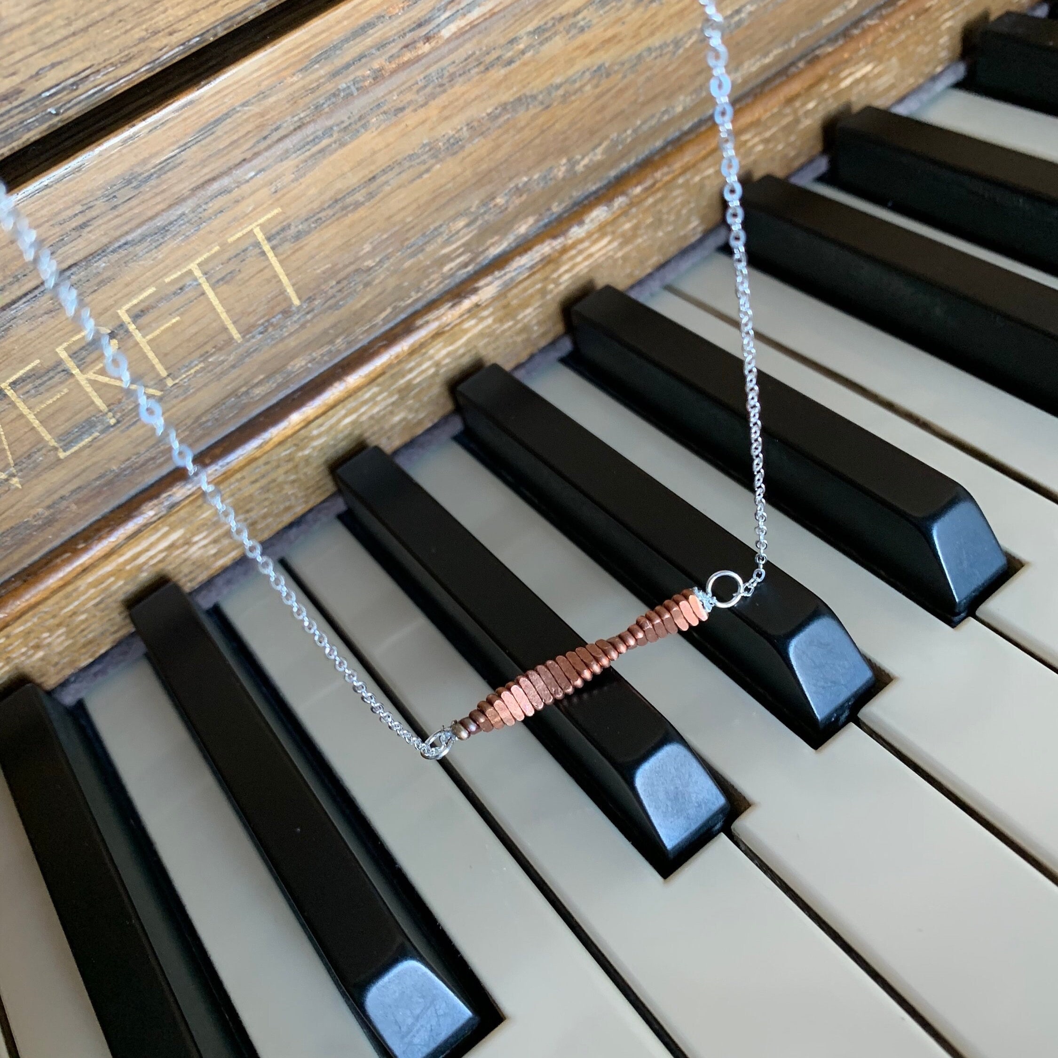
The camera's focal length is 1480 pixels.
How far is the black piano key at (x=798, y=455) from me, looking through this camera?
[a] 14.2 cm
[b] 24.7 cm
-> b
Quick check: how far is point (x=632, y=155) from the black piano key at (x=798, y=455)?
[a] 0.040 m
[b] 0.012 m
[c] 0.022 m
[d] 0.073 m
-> d
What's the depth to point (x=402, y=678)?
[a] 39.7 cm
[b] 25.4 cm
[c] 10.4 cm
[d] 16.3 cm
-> b
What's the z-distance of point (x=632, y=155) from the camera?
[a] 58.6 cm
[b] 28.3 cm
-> b
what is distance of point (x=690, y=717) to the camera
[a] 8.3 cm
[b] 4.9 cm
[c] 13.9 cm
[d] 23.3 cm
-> d
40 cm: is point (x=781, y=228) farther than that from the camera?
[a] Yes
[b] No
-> b
